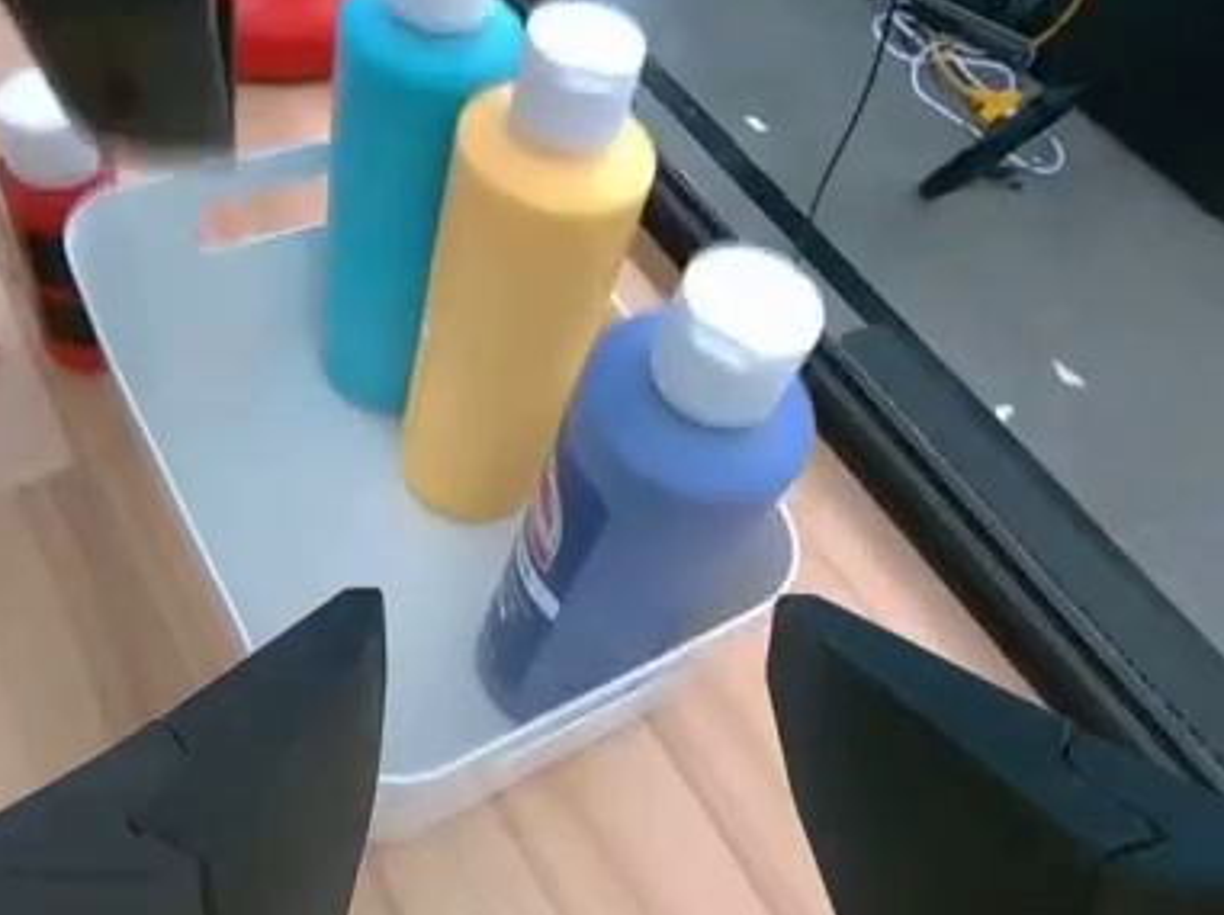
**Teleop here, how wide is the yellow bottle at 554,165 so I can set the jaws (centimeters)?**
Approximately 4.6cm.

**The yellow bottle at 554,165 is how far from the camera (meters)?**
Approximately 0.245m.

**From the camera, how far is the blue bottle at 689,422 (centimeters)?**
Approximately 19.8cm.

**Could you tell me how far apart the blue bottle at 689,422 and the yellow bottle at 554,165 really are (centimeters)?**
Approximately 8.3cm.

